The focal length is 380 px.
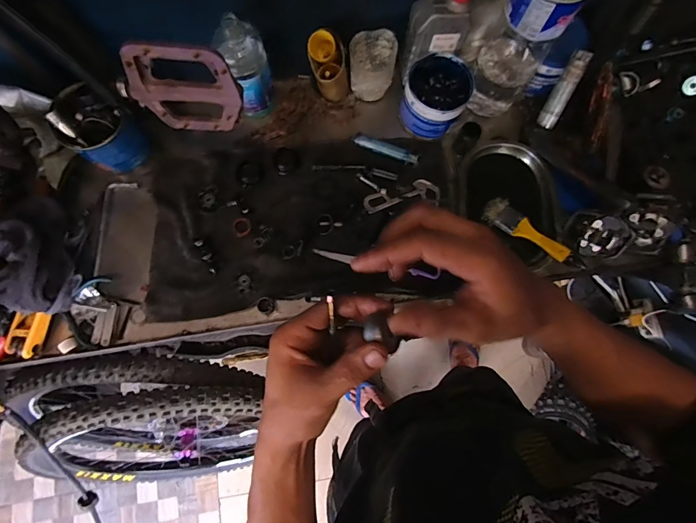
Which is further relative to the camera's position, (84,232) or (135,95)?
(84,232)

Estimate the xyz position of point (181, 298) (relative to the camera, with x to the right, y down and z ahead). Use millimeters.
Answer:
(-251, 56, 585)

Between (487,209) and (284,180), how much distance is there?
33.5 centimetres

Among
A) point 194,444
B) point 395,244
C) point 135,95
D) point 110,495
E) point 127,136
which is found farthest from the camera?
point 110,495

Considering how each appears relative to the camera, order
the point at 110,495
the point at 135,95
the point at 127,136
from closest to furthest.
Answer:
the point at 135,95 < the point at 127,136 < the point at 110,495

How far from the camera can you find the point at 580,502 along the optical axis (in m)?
0.23

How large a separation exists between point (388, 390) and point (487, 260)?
3.957 ft

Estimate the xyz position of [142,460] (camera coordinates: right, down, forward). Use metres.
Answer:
(-0.635, 0.614, 1.201)

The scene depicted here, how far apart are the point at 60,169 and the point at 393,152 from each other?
524mm

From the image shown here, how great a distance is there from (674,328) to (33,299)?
4.599 feet

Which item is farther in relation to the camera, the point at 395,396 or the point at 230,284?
the point at 395,396

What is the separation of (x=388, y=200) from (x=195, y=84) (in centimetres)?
34.1

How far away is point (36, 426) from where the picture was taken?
30.13 inches

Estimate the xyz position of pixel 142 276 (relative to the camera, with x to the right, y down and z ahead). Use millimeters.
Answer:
(-319, 23, 602)

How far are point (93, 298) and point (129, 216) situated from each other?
13.8 cm

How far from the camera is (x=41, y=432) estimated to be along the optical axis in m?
0.77

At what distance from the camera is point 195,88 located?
365mm

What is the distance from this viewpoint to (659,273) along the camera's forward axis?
592 mm

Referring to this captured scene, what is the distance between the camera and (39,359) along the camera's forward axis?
570 mm

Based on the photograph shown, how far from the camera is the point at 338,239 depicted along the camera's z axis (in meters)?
0.60

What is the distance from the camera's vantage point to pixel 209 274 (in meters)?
0.60

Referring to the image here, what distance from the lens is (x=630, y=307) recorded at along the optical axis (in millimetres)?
1144
